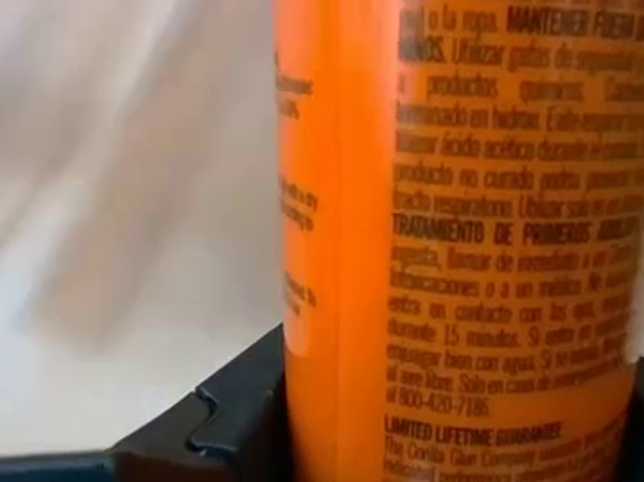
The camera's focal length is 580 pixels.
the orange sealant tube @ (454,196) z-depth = 5.5 cm
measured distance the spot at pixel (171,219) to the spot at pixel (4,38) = 4.1 cm
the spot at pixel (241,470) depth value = 6.5 cm
